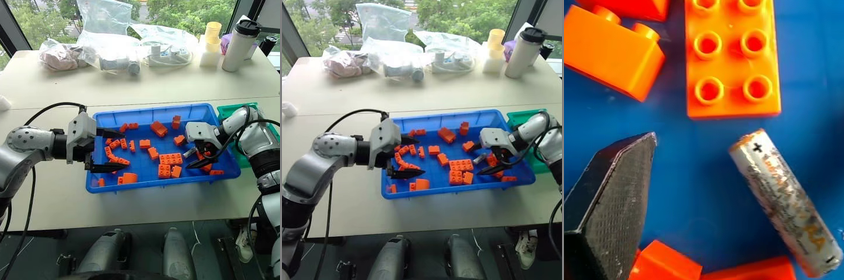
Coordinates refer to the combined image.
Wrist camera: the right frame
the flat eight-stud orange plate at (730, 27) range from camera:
93mm
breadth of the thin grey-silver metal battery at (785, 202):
14mm
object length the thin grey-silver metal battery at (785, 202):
48mm
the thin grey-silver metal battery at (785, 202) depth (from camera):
90mm
